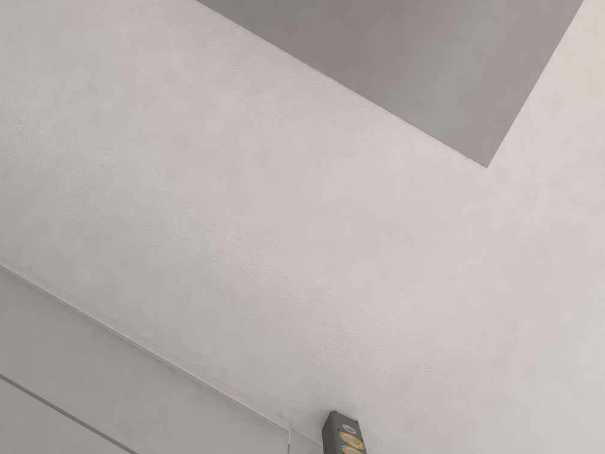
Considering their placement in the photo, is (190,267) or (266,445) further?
(190,267)

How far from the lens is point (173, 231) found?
2.64 m

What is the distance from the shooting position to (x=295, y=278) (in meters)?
2.64

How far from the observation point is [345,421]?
8.36 ft

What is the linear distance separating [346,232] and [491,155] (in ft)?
2.66

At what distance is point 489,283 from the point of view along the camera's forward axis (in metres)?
2.64

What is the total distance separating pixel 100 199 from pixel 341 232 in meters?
1.20

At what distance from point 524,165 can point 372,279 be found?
0.93m

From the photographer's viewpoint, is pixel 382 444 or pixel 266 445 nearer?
pixel 266 445

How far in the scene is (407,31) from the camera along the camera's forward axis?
8.64 feet

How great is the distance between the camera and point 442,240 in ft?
8.66

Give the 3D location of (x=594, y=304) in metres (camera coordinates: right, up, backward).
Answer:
(1.44, -0.38, -2.64)

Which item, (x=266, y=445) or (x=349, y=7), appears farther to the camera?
(x=349, y=7)

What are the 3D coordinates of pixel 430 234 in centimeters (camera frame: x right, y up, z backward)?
(63, -4, -264)

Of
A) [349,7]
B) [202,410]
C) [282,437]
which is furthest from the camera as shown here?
[349,7]

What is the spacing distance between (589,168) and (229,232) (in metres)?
1.80

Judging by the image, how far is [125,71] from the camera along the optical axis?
8.66 ft

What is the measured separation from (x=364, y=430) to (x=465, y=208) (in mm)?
1202

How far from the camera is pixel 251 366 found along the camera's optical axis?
264 cm

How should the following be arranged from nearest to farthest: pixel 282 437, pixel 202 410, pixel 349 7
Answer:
1. pixel 202 410
2. pixel 282 437
3. pixel 349 7

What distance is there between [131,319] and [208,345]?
40 centimetres

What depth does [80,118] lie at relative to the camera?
2.64m

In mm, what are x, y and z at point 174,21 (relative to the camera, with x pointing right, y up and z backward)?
(-628, 1012, -2638)
